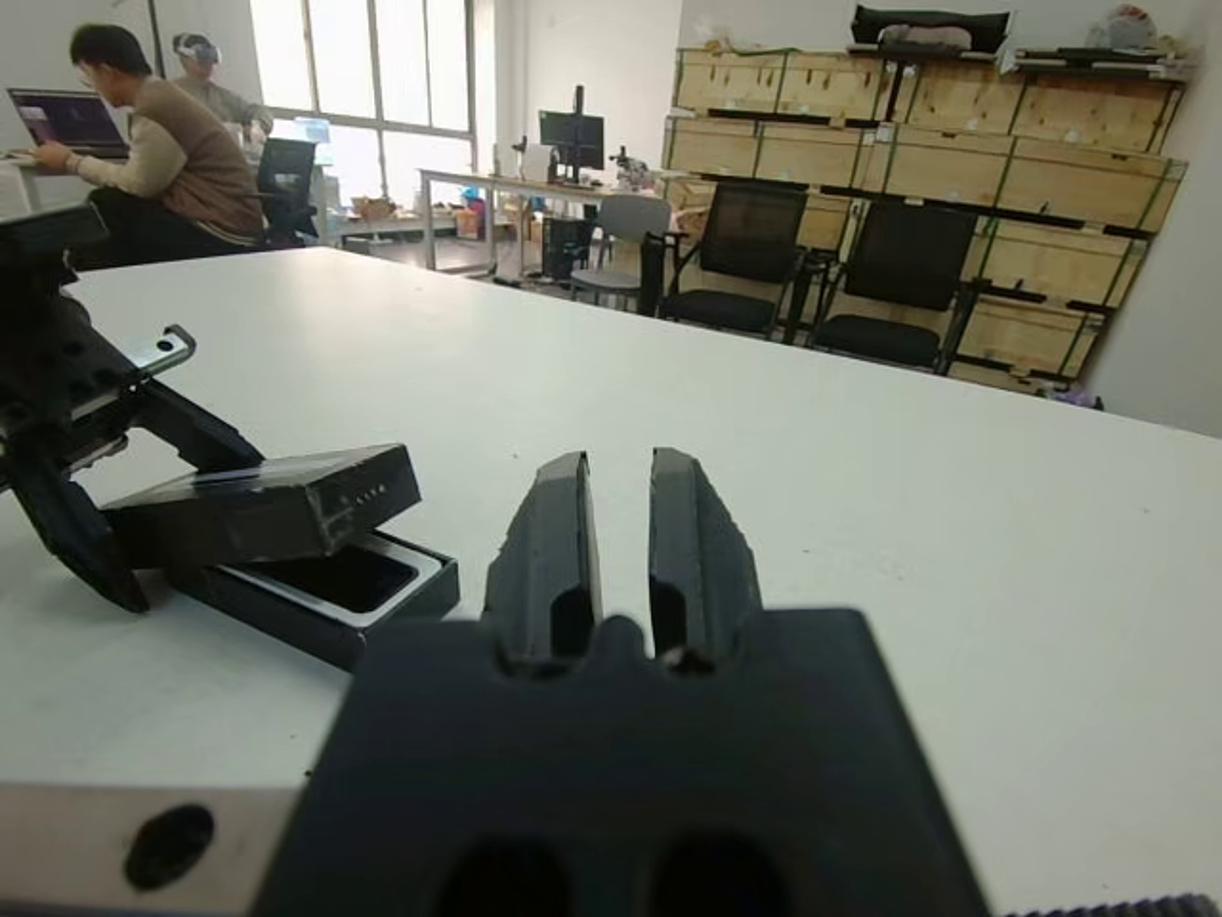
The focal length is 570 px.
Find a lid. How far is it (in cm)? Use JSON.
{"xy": [268, 503], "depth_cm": 19.2}
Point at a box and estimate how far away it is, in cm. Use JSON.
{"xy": [363, 583], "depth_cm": 21.0}
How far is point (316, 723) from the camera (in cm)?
18.2
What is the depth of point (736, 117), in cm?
277.5
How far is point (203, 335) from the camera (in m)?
0.48
